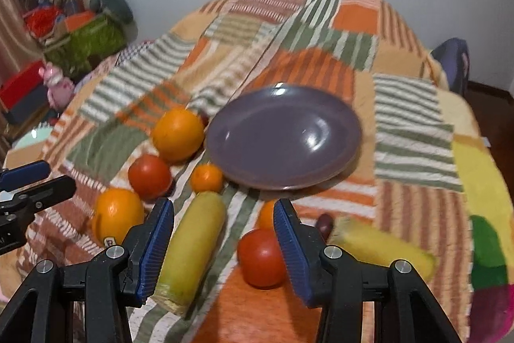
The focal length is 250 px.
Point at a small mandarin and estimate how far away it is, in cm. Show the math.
Location: (206, 177)
Edge pixels: (188, 179), (223, 178)
Size in pixels = sqrt((223 - 188)^2 + (179 - 178)^2) = 35 px
Physical size ≈ 3.6 cm
Distance = focal length * physical size / size in pixels = 250 * 3.6 / 35 = 25.7 cm
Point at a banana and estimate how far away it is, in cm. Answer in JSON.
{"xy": [384, 248], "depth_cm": 15.3}
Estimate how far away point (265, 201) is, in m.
0.245
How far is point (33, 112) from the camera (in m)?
0.849
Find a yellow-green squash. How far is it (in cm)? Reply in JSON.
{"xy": [191, 246], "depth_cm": 18.1}
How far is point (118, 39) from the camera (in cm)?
154.0
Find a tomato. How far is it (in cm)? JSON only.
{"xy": [149, 176], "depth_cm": 25.1}
